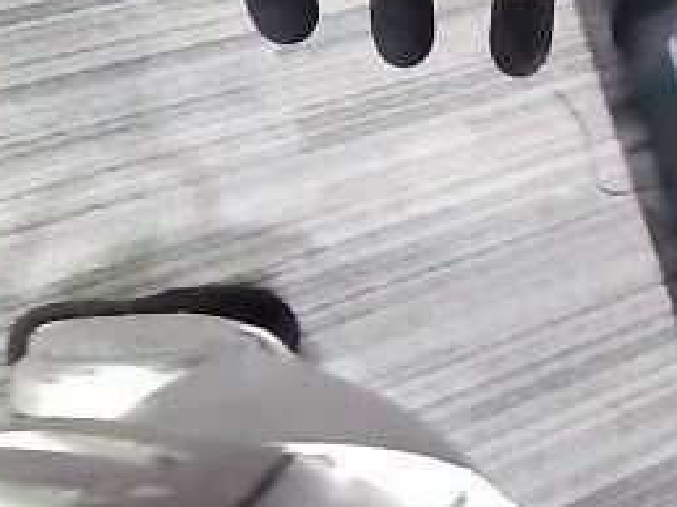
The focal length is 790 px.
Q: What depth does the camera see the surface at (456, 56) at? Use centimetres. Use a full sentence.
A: The photo places the surface at (456, 56) at a depth of 63.8 centimetres.
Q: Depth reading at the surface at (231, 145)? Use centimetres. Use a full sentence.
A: From the viewpoint of this photo, the surface at (231, 145) is 61.3 centimetres away.
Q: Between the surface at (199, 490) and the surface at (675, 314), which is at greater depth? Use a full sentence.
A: From the camera's viewpoint, the farther of the surface at (199, 490) and the surface at (675, 314) is the surface at (675, 314).
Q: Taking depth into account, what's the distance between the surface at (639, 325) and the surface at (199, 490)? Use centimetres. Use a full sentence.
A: From the surface at (639, 325) to the surface at (199, 490) it is 54.8 centimetres.
